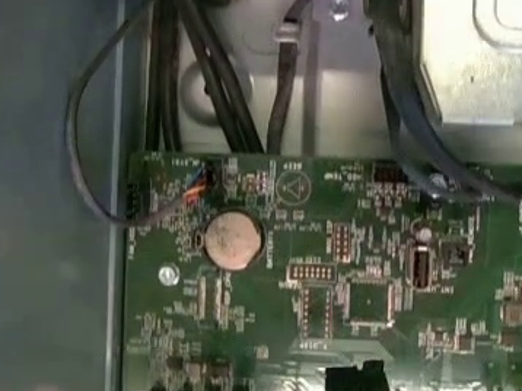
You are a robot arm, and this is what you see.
gripper opening for the coin battery (millimetres) ... 22
the coin battery depth estimate (millimetres) ... 201
